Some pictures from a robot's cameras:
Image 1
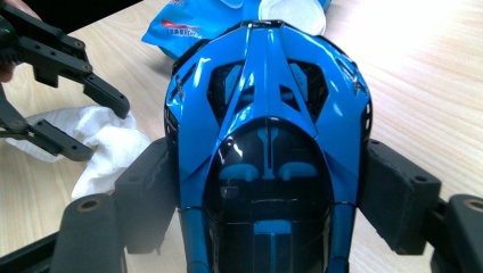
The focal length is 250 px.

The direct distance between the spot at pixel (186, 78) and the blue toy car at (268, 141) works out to 3.1 cm.
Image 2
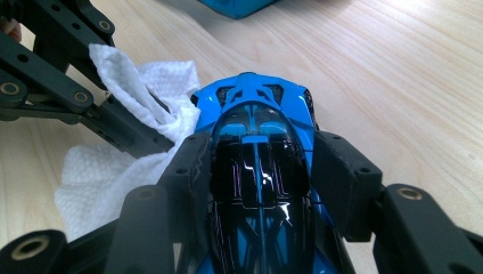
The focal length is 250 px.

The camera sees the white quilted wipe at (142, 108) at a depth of 11.8 cm.
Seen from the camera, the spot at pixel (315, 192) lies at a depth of 8.8 cm.
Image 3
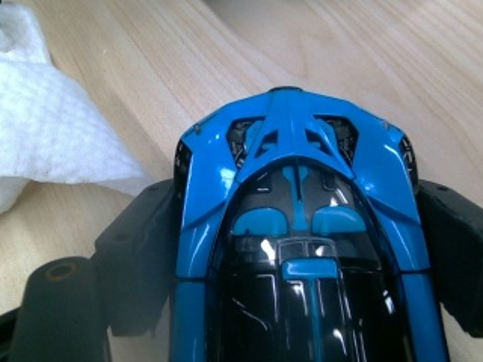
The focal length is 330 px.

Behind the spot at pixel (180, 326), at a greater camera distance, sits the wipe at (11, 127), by 2.8 cm.
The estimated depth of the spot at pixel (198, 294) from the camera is 6.9 cm.
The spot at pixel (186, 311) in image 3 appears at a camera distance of 6.8 cm.
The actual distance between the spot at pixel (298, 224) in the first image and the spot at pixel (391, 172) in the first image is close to 3.0 cm.
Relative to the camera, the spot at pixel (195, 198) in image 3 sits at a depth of 7.7 cm.
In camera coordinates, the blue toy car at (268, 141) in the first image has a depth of 7.2 cm.
